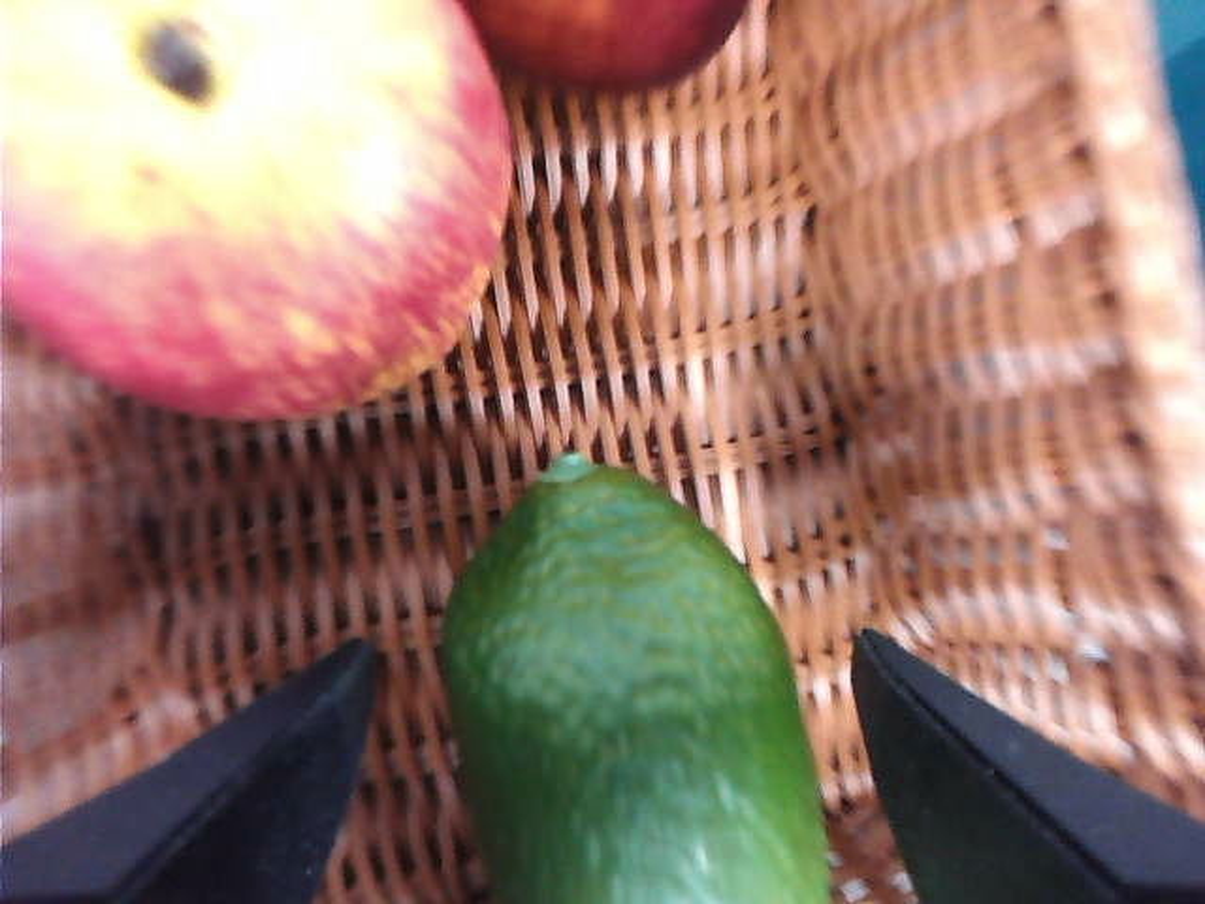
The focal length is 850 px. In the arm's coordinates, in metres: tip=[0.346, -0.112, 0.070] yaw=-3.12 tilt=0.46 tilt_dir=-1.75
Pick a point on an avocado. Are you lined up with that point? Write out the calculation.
Avocado: pixel (629, 726)
Spot straight below the gripper: (623, 658)
Offset right in the image ≈ -0.001 m
Offset up in the image ≈ -0.006 m
Image right, in the arm's axes = (cos(yaw), sin(yaw)) = (cos(-3.12), sin(-3.12)) = (-1.000, -0.022)
Image up, in the arm's axes = (-sin(yaw), cos(yaw)) = (0.022, -1.000)
Move = offset right * image right + offset up * image up = -0.001 * (-1.000, -0.022) + (-0.006) * (0.022, -1.000) = (0.001, 0.006) m
Goal = tip + move = (0.346, -0.112) + (0.001, 0.006) = (0.347, -0.106) m
Length of the move = sqrt(0.001^2 + 0.006^2) = 0.006 m
Lined up (within 0.02 m)? 0.006 < 0.02, so yes
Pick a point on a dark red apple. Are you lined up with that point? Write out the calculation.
Dark red apple: pixel (603, 29)
Spot straight below the gripper: (623, 658)
Offset right in the image ≈ -0.003 m
Offset up in the image ≈ 0.090 m
Image right, in the arm's axes = (cos(yaw), sin(yaw)) = (cos(-3.12), sin(-3.12)) = (-1.000, -0.022)
Image up, in the arm's axes = (-sin(yaw), cos(yaw)) = (0.022, -1.000)
Move = offset right * image right + offset up * image up = -0.003 * (-1.000, -0.022) + 0.090 * (0.022, -1.000) = (0.005, -0.090) m
Goal = tip + move = (0.346, -0.112) + (0.005, -0.090) = (0.351, -0.202) m
Length of the move = sqrt(0.005^2 + (-0.090)^2) = 0.090 m
Lined up (within 0.02 m)? 0.090 >= 0.02, so no
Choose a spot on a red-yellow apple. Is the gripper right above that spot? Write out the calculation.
Red-yellow apple: pixel (226, 189)
Spot straight below the gripper: (623, 658)
Offset right in the image ≈ -0.047 m
Offset up in the image ≈ 0.056 m
Image right, in the arm's axes = (cos(yaw), sin(yaw)) = (cos(-3.12), sin(-3.12)) = (-1.000, -0.022)
Image up, in the arm's axes = (-sin(yaw), cos(yaw)) = (0.022, -1.000)
Move = offset right * image right + offset up * image up = -0.047 * (-1.000, -0.022) + 0.056 * (0.022, -1.000) = (0.048, -0.055) m
Goal = tip + move = (0.346, -0.112) + (0.048, -0.055) = (0.394, -0.167) m
Length of the move = sqrt(0.048^2 + (-0.055)^2) = 0.073 m
Lined up (within 0.02 m)? 0.073 >= 0.02, so no
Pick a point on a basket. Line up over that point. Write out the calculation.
Basket: pixel (942, 377)
Spot straight below the gripper: (623, 658)
Offset right in the image ≈ 0.058 m
Offset up in the image ≈ 0.046 m
Image right, in the arm's axes = (cos(yaw), sin(yaw)) = (cos(-3.12), sin(-3.12)) = (-1.000, -0.022)
Image up, in the arm's axes = (-sin(yaw), cos(yaw)) = (0.022, -1.000)
Move = offset right * image right + offset up * image up = 0.058 * (-1.000, -0.022) + 0.046 * (0.022, -1.000) = (-0.057, -0.047) m
Goal = tip + move = (0.346, -0.112) + (-0.057, -0.047) = (0.289, -0.159) m
Length of the move = sqrt((-0.057)^2 + (-0.047)^2) = 0.074 m
Lined up before the move (within 0.02 m)? 0.074 >= 0.02, so no
